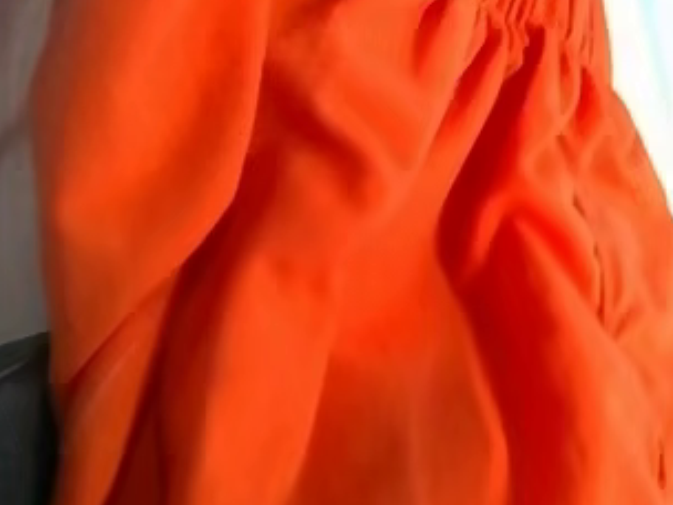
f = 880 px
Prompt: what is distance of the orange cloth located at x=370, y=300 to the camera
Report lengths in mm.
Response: 103 mm.

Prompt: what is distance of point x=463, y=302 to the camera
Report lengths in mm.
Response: 114 mm.

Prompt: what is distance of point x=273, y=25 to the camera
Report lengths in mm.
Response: 105 mm.

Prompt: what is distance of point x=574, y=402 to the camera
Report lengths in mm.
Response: 107 mm.

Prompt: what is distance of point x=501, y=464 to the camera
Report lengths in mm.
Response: 100 mm.

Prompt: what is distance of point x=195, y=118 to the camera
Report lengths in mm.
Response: 91 mm.

